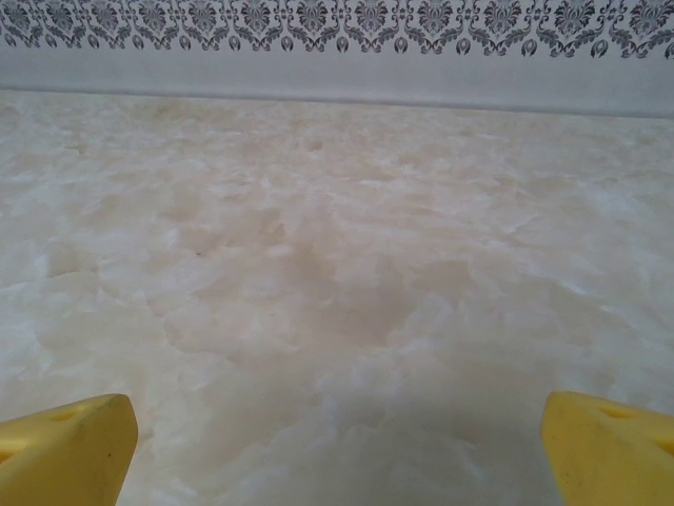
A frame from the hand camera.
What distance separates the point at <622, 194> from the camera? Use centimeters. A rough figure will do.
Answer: 29cm
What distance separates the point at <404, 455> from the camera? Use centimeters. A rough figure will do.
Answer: 18cm
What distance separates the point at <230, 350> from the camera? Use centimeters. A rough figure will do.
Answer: 22cm
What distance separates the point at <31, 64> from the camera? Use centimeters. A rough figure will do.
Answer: 51cm
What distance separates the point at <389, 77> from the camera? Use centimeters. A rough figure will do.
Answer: 43cm
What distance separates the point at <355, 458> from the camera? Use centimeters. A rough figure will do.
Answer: 18cm
